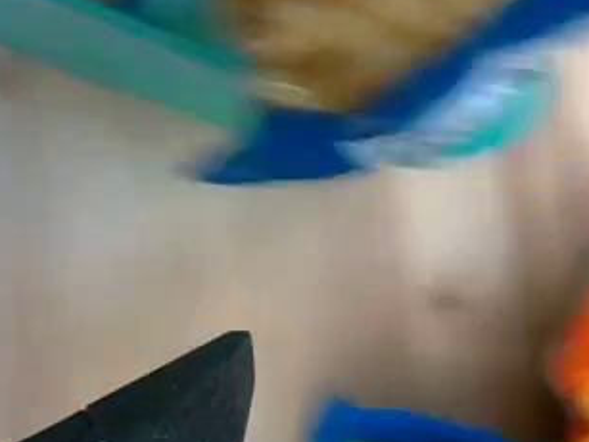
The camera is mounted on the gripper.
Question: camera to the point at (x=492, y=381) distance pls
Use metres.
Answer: 0.166

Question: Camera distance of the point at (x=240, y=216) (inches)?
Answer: 6.3

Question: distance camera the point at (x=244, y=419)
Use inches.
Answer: 4.1

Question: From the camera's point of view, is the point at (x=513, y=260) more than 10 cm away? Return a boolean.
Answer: True

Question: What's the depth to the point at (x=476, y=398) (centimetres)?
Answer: 16.5

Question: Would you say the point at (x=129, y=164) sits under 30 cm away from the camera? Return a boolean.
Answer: True

